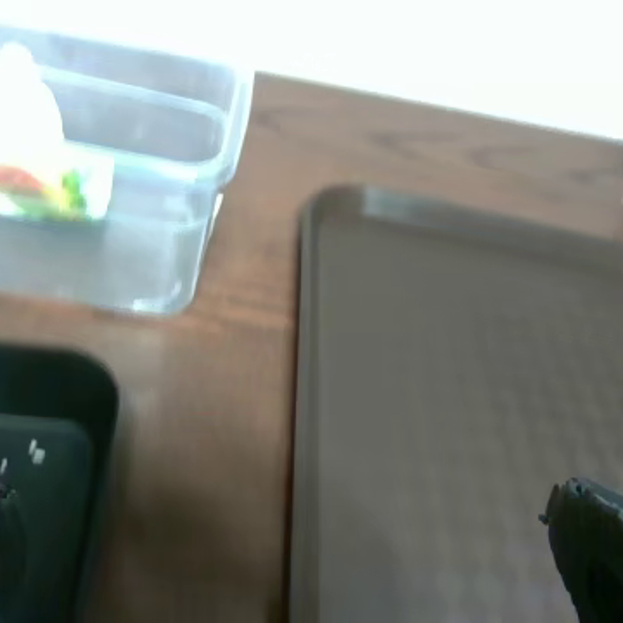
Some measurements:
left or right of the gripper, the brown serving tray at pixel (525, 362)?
Right.

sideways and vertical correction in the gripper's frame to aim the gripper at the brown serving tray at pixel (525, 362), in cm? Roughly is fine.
Right: 15 cm, then down: 10 cm.

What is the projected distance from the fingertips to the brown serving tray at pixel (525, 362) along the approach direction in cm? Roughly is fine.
22 cm.

